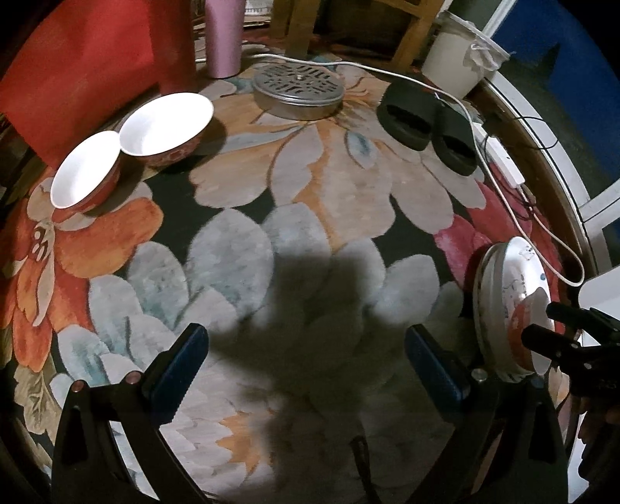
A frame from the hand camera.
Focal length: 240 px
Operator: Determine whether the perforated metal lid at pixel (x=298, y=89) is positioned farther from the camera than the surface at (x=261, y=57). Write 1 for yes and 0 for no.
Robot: 0
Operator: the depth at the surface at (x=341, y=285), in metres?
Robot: 0.222 metres.
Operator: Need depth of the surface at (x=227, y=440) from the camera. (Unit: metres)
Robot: 0.153 metres.
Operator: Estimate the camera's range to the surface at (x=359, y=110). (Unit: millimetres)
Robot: 329 millimetres.
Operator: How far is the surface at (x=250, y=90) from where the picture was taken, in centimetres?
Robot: 30.1 centimetres.
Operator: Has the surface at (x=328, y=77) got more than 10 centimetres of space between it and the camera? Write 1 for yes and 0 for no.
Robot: 1
